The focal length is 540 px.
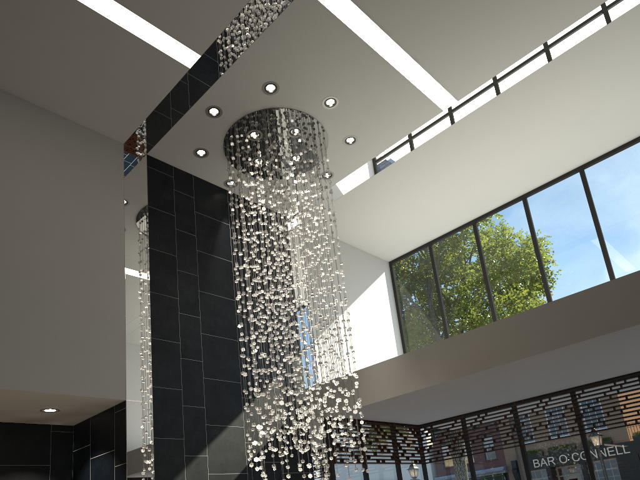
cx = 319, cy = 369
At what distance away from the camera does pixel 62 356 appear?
5185mm

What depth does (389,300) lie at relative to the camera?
32.1 feet

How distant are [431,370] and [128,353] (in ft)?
11.3

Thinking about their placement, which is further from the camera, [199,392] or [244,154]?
[244,154]

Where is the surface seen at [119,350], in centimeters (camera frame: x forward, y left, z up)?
(563, 209, 19)

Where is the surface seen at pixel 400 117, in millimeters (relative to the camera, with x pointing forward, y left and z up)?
(6496, -968, 3033)

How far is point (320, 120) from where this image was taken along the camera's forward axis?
21.0 ft

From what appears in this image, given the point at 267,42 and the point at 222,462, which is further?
the point at 222,462

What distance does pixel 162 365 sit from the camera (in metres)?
5.95

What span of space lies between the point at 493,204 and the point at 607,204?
167 centimetres

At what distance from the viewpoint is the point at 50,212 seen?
18.0 feet

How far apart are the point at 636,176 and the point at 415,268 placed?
3.59 meters

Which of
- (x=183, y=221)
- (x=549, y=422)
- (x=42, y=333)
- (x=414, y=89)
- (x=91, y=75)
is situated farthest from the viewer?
(x=549, y=422)

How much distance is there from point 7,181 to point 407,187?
514 cm

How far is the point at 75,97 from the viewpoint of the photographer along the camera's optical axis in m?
5.67

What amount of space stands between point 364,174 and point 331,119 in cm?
121

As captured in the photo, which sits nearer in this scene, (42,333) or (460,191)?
(42,333)

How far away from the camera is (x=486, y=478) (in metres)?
8.26

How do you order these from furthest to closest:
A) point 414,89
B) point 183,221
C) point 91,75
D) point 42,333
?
point 183,221, point 414,89, point 91,75, point 42,333

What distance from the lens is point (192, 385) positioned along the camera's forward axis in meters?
6.17

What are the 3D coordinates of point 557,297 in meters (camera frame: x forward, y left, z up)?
(7.86, -3.46, 1.05)

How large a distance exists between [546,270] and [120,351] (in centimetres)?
609

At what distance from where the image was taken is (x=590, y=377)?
696 centimetres
